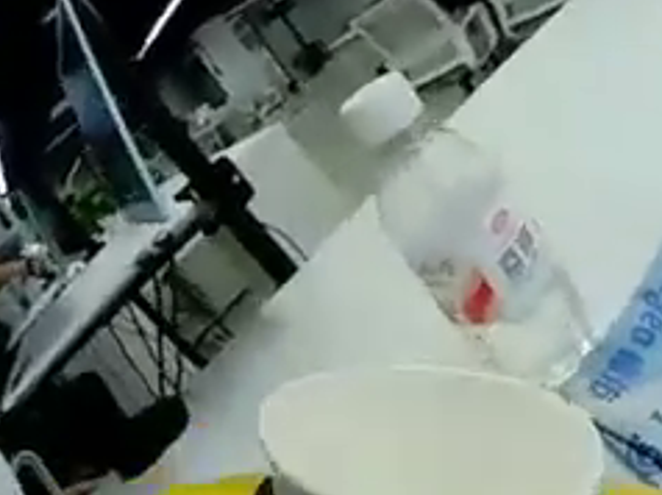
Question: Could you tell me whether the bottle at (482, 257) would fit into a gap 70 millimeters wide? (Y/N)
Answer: Y

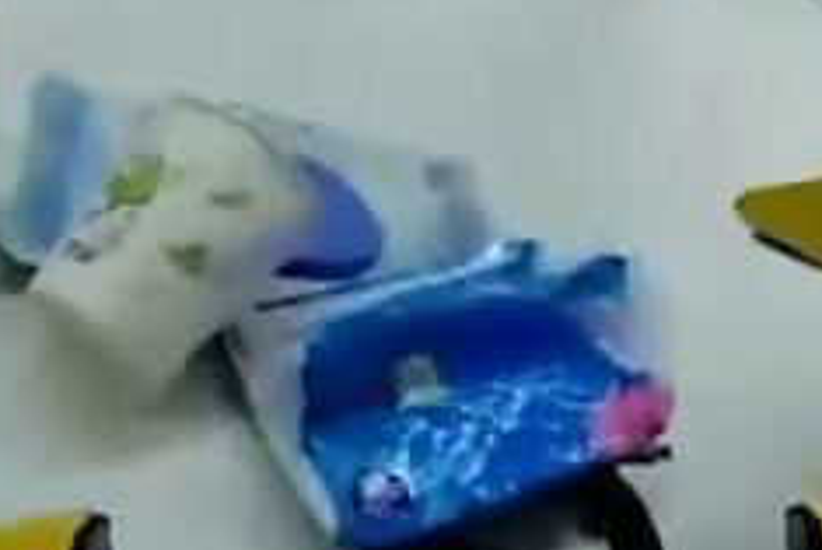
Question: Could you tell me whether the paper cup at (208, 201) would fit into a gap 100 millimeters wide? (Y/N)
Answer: Y

